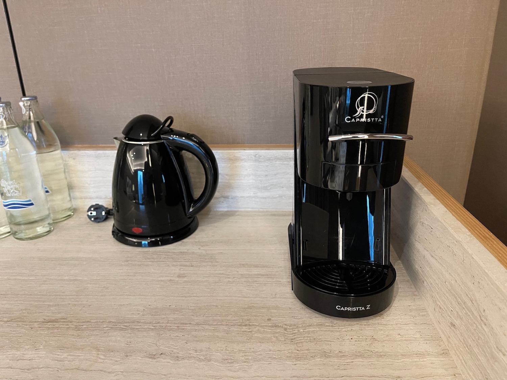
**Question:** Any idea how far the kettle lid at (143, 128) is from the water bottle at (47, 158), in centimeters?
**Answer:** 23.1

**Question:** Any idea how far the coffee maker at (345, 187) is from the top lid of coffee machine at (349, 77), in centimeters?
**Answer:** 13.8

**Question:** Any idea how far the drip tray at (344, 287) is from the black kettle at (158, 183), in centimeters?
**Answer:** 34.1

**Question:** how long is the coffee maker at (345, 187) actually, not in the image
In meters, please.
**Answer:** 0.315

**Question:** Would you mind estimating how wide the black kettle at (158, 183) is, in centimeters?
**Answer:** 16.7

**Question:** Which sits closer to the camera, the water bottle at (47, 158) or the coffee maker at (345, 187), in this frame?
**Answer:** coffee maker

